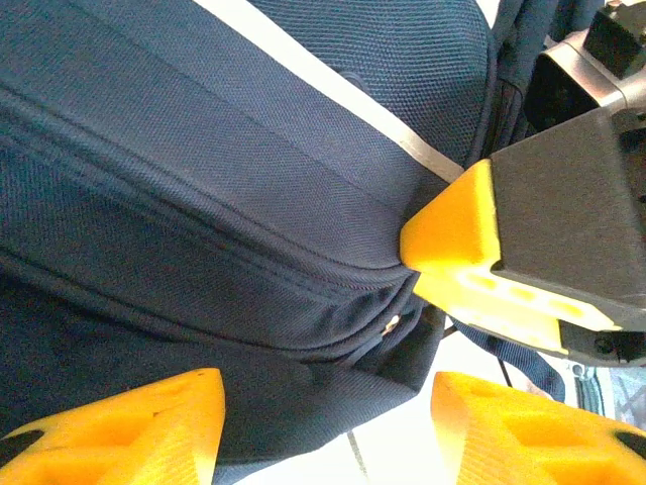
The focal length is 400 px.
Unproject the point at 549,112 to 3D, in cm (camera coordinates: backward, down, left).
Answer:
(-17.5, -5.8, -10.1)

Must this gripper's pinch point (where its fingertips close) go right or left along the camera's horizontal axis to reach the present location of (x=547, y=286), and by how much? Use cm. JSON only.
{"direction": "right", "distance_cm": 5.6}

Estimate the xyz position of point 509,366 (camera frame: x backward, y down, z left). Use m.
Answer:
(-0.217, 0.066, -0.103)

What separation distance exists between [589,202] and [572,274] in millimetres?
20

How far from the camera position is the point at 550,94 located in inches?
6.65

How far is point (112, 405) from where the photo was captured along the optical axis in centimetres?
7.2

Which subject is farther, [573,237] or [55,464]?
[573,237]

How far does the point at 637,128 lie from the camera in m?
0.107

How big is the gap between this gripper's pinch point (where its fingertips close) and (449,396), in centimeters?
2.8

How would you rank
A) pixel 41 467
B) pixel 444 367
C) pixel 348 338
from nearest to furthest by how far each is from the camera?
pixel 41 467, pixel 348 338, pixel 444 367

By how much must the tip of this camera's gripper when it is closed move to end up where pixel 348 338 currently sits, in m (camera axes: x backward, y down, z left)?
(-0.041, -0.002, -0.008)

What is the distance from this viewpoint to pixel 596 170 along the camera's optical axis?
0.103m

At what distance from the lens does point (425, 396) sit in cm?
18.8

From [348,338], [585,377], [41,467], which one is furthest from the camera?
[585,377]

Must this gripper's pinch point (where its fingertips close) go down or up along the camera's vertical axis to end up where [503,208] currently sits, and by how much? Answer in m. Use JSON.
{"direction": "up", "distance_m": 0.044}

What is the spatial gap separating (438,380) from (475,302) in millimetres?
73

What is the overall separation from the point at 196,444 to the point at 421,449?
136 millimetres

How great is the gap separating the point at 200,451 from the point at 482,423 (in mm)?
54

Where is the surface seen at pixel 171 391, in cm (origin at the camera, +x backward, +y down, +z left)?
(-7.9, 2.9, 3.0)

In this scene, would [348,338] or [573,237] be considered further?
[348,338]

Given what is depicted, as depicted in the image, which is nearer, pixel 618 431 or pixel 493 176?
pixel 618 431

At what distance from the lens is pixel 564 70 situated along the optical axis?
157 millimetres

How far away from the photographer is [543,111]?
0.178 meters

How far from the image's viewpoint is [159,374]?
0.103 metres

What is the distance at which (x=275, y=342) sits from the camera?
0.123 meters

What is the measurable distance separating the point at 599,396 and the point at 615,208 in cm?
19.6

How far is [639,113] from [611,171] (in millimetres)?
25
